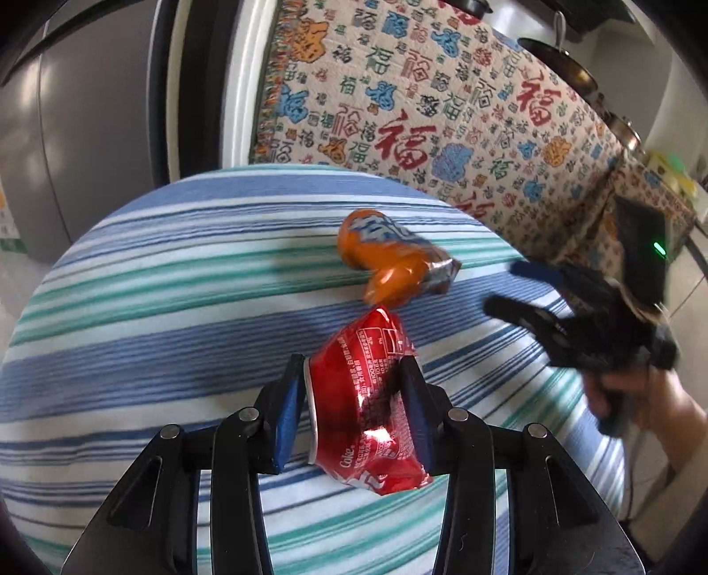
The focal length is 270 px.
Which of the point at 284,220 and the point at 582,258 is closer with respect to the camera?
the point at 284,220

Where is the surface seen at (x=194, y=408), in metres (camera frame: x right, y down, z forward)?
(-0.084, 0.060, 0.118)

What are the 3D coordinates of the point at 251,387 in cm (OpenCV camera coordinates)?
(-5.6, 5.1, 13.6)

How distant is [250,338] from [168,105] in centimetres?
43.9

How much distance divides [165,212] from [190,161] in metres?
0.27

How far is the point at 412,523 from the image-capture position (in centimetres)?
10.7

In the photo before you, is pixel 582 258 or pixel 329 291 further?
pixel 582 258

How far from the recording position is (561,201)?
544 millimetres

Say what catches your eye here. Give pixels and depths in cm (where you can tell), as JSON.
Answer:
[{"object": "red can", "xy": [372, 406], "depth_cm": 9.6}, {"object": "big cream cloth", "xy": [443, 110], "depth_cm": 39.7}, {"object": "tall grey fridge", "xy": [88, 132]}, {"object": "orange can", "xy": [389, 261]}, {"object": "desk", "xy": [132, 310], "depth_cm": 13.7}]

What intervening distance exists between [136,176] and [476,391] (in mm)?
625

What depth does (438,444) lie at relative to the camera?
6.4 cm

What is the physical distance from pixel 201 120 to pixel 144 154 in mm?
141

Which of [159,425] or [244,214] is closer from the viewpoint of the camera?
[159,425]

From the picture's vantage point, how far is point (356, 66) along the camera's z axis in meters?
0.33

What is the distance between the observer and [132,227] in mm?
178

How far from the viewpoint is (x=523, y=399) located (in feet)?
0.59

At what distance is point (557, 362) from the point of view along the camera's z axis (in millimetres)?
161

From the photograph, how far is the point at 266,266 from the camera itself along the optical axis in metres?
0.20
